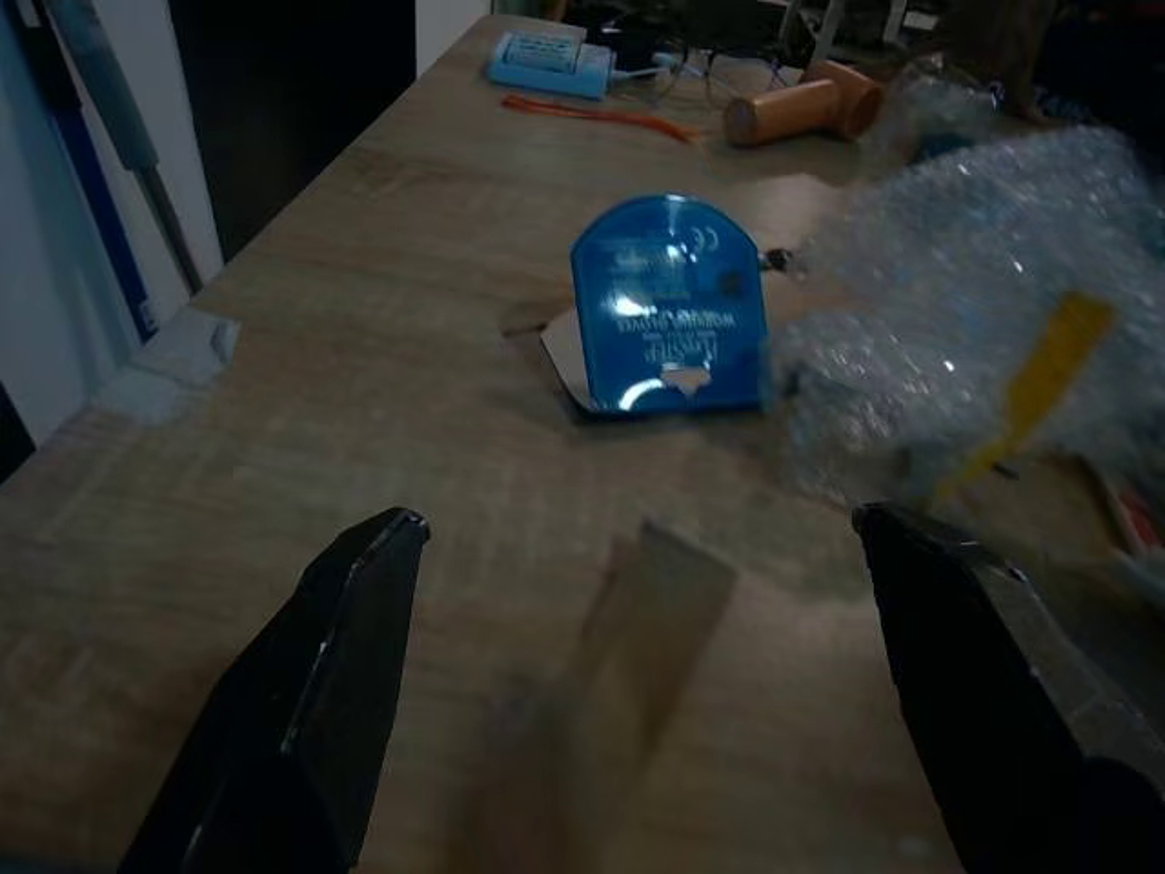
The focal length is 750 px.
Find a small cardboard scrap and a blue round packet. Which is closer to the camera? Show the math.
Small cardboard scrap: pixel (648, 603), depth: about 19.9 cm
Blue round packet: pixel (668, 314), depth: about 26.3 cm
Comparison: 19.9 < 26.3
Closer: small cardboard scrap
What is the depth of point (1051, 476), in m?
0.259
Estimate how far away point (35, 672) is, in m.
0.162
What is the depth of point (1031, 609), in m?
0.074
